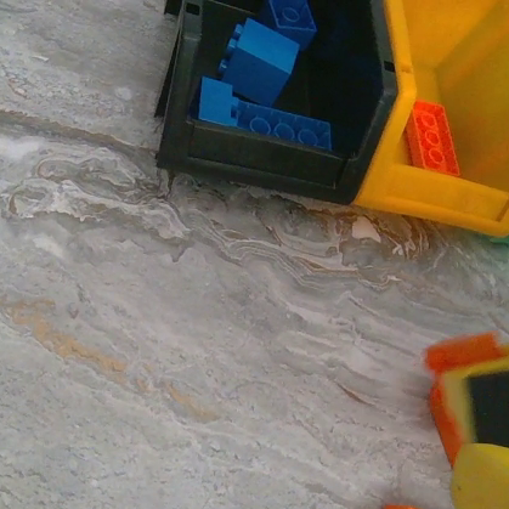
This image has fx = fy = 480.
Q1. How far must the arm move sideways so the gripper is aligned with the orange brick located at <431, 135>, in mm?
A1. right: 160 mm

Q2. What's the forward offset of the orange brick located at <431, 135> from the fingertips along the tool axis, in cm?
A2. 30 cm

